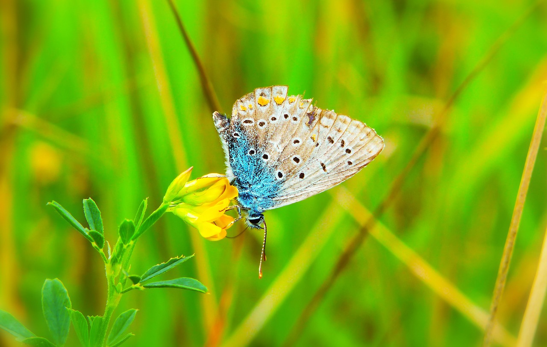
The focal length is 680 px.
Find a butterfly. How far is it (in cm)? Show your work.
Location: (288, 151)
Opposite edges: (226, 163), (378, 136)
Apparent size = sqrt((378 - 226)^2 + (163 - 136)^2) = 154 px
Real size ≈ 1.7 cm
Distance = focal length * real size / apparent size = 680 * 1.7 / 154 = 7.5 cm
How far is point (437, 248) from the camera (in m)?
0.10
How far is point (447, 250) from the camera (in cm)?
10.0
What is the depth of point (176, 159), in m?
0.08
